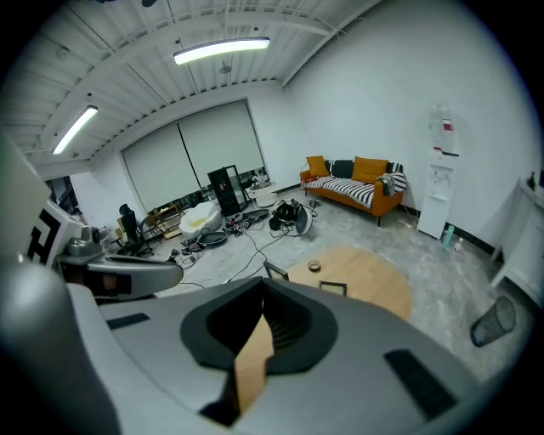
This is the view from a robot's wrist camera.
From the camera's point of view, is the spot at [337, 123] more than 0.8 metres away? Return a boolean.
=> true
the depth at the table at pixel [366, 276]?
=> 0.43 metres
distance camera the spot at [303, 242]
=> 1.42 metres
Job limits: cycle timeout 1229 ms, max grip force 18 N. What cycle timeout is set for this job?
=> 1229 ms
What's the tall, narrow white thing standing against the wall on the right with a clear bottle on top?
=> a water dispenser
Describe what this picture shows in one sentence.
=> A fisheye wrist view over a grey gripper of a white-walled room with an orange sofa, a water dispenser, a tan tabletop and a clutter of gear and cables on the floor.
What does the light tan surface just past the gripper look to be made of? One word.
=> wood
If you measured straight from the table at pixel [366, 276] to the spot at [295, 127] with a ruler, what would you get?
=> 3.36 metres
